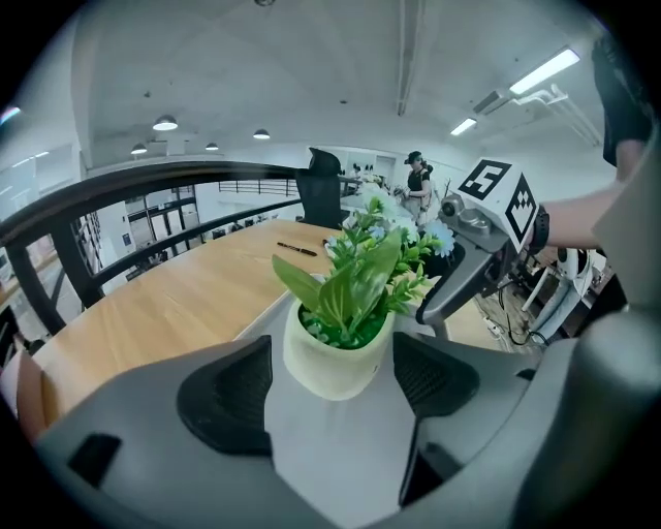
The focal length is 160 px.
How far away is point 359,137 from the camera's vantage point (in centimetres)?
441.7

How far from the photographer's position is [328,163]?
97.8cm

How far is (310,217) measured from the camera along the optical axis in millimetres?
976

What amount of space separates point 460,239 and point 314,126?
6.390 metres

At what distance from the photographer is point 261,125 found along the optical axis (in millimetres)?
4453

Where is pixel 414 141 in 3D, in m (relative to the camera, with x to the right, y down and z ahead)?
(2.613, -3.824, 3.921)

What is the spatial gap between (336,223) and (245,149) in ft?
22.420

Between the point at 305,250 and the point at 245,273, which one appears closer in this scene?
the point at 245,273

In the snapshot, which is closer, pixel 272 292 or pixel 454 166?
pixel 272 292

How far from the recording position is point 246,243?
1.514 feet

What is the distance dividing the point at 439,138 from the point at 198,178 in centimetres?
608.6

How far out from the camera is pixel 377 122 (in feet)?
12.971

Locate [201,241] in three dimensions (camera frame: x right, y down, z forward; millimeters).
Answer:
(-6670, -983, 6558)

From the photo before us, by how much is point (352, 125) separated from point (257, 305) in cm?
610.8

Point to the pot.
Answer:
(336,355)

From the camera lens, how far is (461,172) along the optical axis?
149.13 inches

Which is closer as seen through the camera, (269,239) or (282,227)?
(269,239)

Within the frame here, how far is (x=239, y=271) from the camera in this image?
331mm
